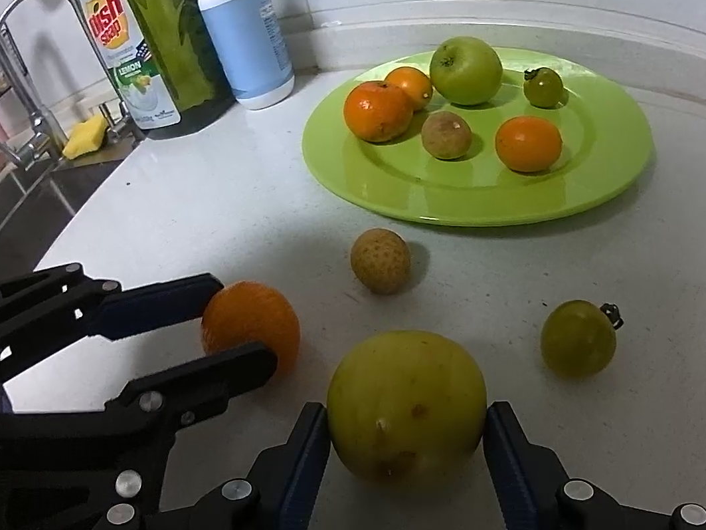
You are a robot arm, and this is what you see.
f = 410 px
<question>Suppose the picture is rotated 270 degrees clockwise. Is the small orange at 243,313 then in the bottom or top half?</question>
<answer>bottom</answer>
<question>To drag the green dish-soap bottle at 151,49 away from the centre of the photo, which way should it be pulled, left or right?</question>
<answer>left</answer>
<question>If the small orange at 243,313 were pushed to the left in the image, would it end up nearer the photo's centre?</question>
<answer>no</answer>
<question>Would the NumPy slice img[:, img.shape[1] // 2:] include the green dish-soap bottle at 151,49?</question>
<answer>no</answer>
